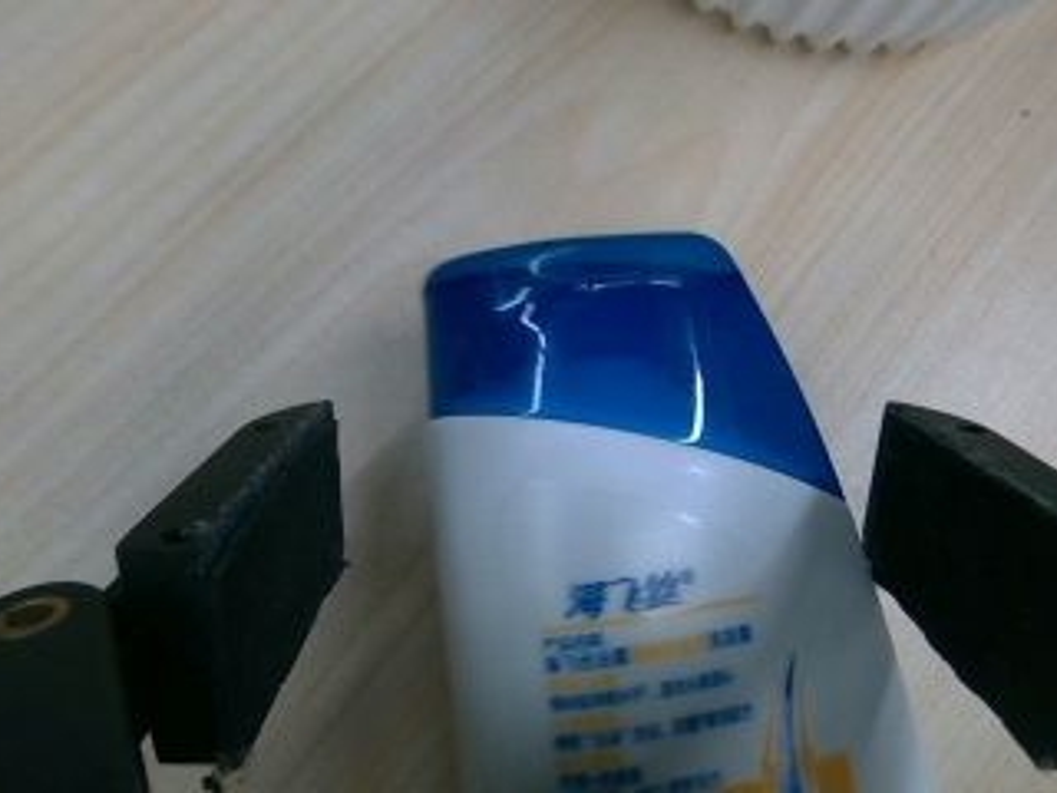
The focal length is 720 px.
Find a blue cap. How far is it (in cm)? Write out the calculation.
Location: (619, 341)
Endpoints: (426, 297), (792, 370)
Size in the image = sqrt((792 - 426)^2 + (370 - 297)^2) = 373 px
Physical size ≈ 4.8 cm
Distance = focal length * physical size / size in the image = 720 * 4.8 / 373 = 9.3 cm
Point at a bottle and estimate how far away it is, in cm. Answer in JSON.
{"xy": [652, 609], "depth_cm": 7.9}
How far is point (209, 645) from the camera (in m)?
0.061
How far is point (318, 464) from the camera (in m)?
0.085
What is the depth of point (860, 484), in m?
0.120
